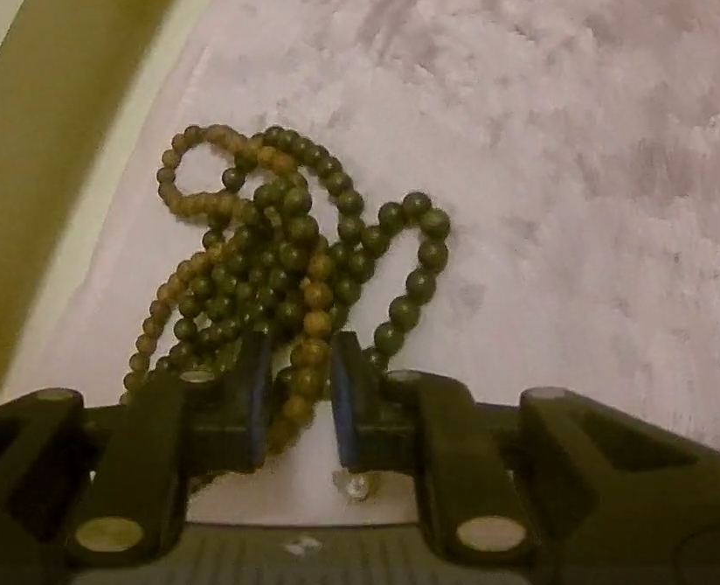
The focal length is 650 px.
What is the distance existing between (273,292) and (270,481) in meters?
0.057

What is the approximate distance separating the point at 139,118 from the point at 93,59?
0.067 m

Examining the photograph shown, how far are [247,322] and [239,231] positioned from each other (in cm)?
2.9

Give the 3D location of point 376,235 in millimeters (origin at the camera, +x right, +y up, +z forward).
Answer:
(4, 16, 181)

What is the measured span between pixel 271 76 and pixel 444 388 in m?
0.171

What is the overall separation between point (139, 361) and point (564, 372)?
164 mm

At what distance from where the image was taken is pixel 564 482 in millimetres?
78

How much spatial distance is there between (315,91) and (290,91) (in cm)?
1.3

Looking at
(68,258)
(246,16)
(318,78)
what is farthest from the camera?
(68,258)

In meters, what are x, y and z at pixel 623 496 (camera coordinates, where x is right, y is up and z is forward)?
(0.030, -0.024, 0.069)

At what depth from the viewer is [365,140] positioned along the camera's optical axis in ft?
0.645

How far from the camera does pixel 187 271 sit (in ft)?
0.741

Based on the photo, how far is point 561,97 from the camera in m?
0.156

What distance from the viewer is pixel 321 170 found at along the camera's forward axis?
0.658 feet

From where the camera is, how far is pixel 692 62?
0.134 m

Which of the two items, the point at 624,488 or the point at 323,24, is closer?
the point at 624,488

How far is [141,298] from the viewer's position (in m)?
0.254

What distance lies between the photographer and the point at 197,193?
240 millimetres

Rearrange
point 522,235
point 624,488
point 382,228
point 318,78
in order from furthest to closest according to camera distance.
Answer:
point 318,78, point 382,228, point 522,235, point 624,488

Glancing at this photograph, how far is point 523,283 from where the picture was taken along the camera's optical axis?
0.500 ft

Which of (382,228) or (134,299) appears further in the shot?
(134,299)

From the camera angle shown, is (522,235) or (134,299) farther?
(134,299)

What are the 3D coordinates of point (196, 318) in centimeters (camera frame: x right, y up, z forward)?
(-5.8, -1.0, 22.9)
